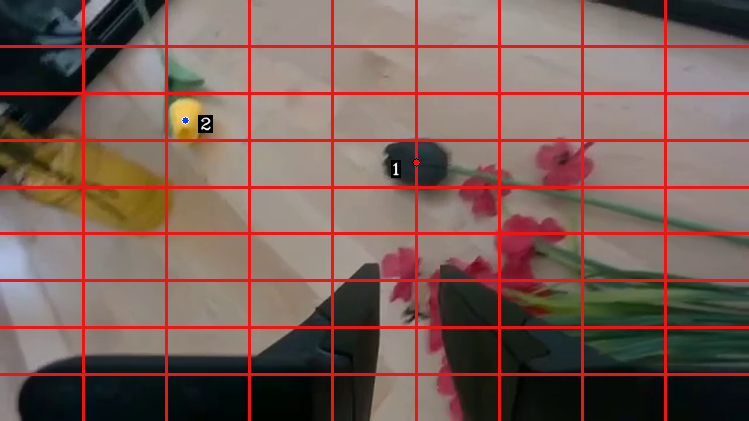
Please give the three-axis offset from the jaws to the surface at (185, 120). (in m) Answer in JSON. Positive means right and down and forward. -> {"right_m": -0.194, "down_m": -0.013, "forward_m": 0.271}
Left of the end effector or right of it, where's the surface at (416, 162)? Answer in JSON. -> {"estimate": "right"}
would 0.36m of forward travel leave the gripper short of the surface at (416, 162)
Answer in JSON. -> {"estimate": false}
